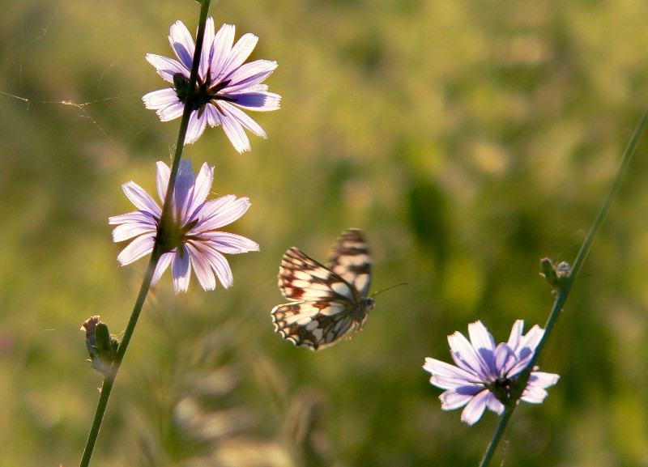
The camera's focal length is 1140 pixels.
So how far away from us is the marbled white butterfly at x=324, y=294 in this picture in centimeters? No need to be exact. Write numbers in words.
Answer: Twenty-eight centimetres
Can you estimate how far the spot at x=186, y=210 is from the marbled white butterfly at x=324, y=294 in centimeters? No need to be exact. Write numbers in words.
Answer: Nine centimetres
I want the one farther from the camera, the spot at x=186, y=210 or the spot at x=185, y=359.
Answer: The spot at x=185, y=359
what is distance of the spot at x=509, y=364 to the camera
Answer in centimeters. No need to be exact. Write numbers in words.
Answer: Twenty-two centimetres
